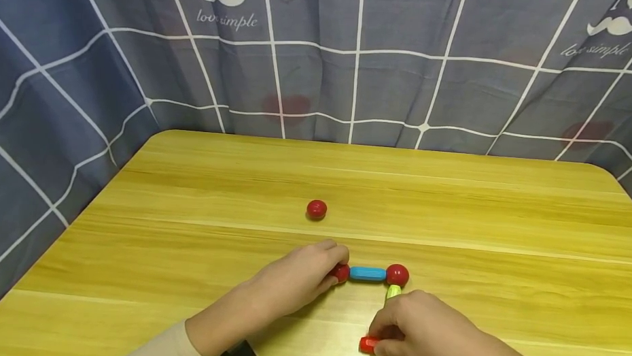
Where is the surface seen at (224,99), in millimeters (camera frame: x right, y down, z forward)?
(-186, -180, 659)

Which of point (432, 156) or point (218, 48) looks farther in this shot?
point (432, 156)

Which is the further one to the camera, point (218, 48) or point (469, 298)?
point (218, 48)

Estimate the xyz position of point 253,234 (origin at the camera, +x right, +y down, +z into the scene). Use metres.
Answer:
(-0.100, 0.102, 0.535)

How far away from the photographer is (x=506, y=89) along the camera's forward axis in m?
0.532

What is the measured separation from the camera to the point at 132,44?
0.617 meters

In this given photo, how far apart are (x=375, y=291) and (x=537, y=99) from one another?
477mm

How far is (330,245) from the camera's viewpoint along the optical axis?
1.372ft

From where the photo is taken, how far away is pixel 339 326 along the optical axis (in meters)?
0.430

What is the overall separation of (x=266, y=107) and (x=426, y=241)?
42.4 cm

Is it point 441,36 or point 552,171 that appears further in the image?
point 552,171

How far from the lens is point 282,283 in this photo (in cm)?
36.0

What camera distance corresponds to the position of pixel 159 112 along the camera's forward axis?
725 mm

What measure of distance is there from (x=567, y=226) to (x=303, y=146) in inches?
20.96

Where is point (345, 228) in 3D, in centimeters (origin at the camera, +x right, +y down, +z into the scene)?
(5.2, 9.5, 54.0)

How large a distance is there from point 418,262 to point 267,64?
460 mm

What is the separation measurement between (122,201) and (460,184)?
624 mm

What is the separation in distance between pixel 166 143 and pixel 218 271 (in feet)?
1.190

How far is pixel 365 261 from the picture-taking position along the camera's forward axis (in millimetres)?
489

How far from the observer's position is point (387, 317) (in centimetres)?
36.5

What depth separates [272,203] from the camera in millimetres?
575
